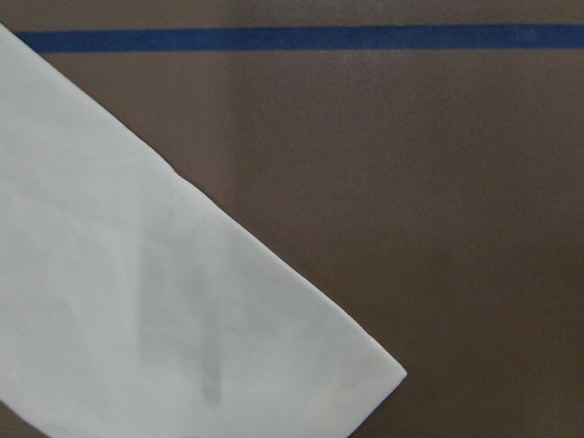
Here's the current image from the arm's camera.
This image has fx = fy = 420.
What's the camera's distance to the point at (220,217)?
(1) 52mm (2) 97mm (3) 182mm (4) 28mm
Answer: 3
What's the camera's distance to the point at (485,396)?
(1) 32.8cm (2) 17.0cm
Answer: 2
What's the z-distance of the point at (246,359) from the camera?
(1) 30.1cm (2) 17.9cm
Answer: 2
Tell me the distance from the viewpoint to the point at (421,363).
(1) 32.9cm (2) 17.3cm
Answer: 2
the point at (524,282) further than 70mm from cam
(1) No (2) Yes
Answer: 2
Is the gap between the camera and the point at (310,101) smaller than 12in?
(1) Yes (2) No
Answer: 1
